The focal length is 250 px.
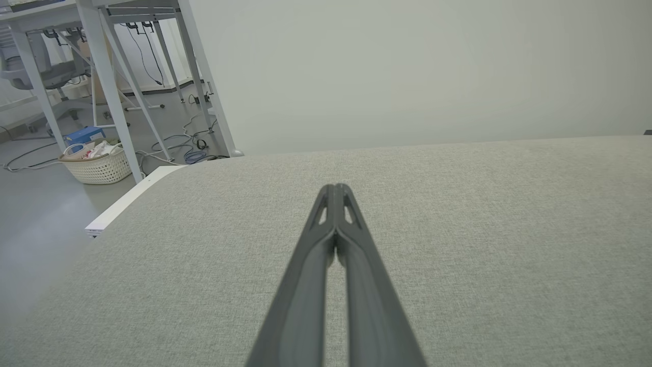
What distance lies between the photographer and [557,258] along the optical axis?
232 millimetres

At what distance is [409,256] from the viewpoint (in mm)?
253

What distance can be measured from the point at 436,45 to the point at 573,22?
0.28 meters

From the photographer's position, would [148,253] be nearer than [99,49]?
Yes

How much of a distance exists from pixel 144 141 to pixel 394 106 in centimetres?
174.0

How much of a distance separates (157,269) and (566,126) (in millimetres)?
906

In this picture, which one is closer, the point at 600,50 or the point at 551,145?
the point at 551,145

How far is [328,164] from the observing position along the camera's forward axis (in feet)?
1.41

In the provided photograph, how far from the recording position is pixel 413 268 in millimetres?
241

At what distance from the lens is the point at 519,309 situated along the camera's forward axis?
0.20 m

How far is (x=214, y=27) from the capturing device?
596mm

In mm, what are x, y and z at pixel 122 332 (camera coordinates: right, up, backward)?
(-190, -148, -221)

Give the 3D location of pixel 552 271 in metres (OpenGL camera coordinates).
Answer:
(0.211, -0.091, -0.222)

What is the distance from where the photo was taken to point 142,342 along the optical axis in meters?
0.21

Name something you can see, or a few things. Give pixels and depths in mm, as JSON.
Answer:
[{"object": "wicker basket", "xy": [99, 165], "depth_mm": 1146}]

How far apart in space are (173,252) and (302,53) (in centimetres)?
51.4

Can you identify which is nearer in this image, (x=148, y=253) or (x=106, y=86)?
(x=148, y=253)

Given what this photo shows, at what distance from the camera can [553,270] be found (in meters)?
0.22
